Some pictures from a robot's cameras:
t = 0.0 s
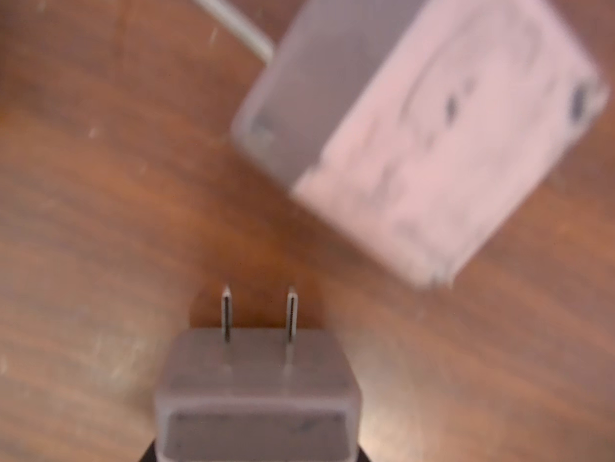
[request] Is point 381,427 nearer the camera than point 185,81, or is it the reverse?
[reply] Point 185,81.
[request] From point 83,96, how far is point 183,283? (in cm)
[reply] 4.5 cm.
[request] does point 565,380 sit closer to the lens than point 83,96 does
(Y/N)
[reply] N.
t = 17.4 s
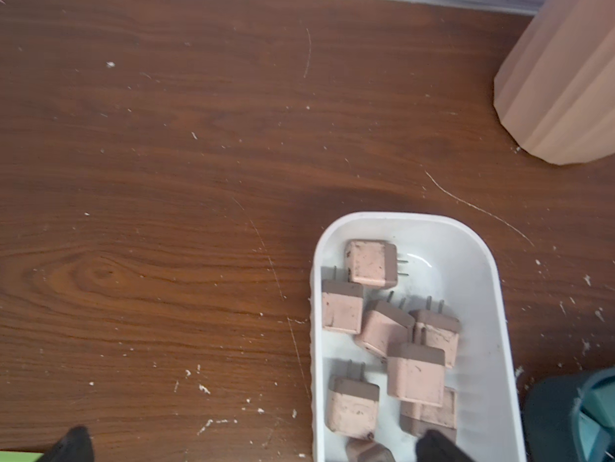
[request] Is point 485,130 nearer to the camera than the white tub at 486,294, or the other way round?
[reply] The white tub at 486,294.
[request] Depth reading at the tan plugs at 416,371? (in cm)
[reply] 29.7 cm.
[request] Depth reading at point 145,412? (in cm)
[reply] 27.6 cm.
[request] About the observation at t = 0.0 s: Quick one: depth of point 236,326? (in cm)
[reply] 8.4 cm.
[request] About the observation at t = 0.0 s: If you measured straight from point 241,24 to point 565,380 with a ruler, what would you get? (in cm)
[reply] 12.2 cm.
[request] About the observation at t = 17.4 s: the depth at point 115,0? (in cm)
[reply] 39.4 cm.
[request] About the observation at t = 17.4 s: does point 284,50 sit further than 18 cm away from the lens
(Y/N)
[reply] Y.
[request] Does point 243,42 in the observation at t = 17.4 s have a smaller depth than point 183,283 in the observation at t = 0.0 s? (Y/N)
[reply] N.
